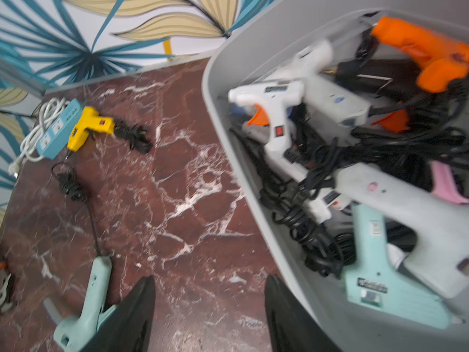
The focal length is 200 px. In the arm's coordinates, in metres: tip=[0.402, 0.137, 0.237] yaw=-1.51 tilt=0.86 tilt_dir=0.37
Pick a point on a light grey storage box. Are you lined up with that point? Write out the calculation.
Light grey storage box: at (294, 22)
Going straight down, the gripper lands at: (258, 262)
Gap right in the picture ≈ 0.087 m
Gap up in the picture ≈ 0.334 m
Picture right, in the arm's axes = (cos(yaw), sin(yaw)) = (cos(-1.51), sin(-1.51)) = (0.061, -0.998)
Picture up, in the arm's axes = (-sin(yaw), cos(yaw)) = (0.998, 0.061)
Move = gap right * picture right + gap up * picture up = 0.087 * (0.061, -0.998) + 0.334 * (0.998, 0.061) = (0.339, -0.066) m
New position = tip + move = (0.402, 0.137) + (0.339, -0.066) = (0.741, 0.071) m
Distance to move = sqrt(0.339^2 + (-0.066)^2) = 0.345 m
Lined up (within 0.02 m)? 0.345 >= 0.02, so no
